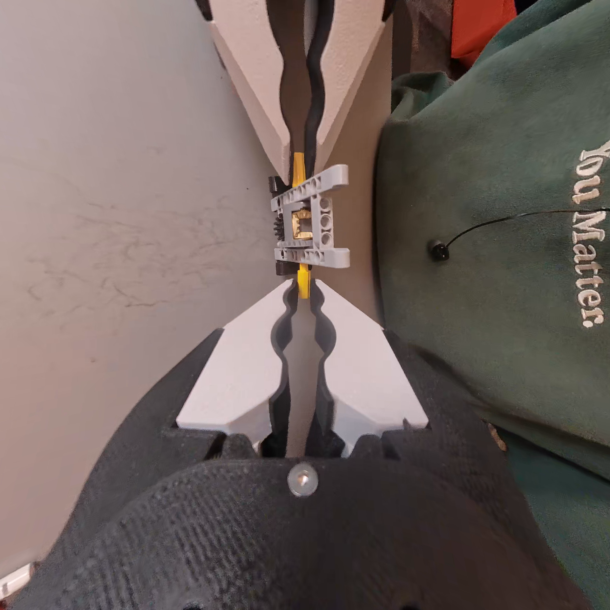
### delta depth pixel 571,394 vs pixel 73,52?
about 6.6 cm

### Can you tell if pixel 387,466 is closer to the camera than pixel 48,279?
yes

### what is distance of pixel 380,297 to the camera
about 28.0 cm

### Estimate depth: pixel 149,351.
about 14.9 cm

### I want to know how far pixel 480,50 is from the camera.
about 153.1 cm

### how far away is pixel 149,351 from pixel 571,394
about 28.3 cm

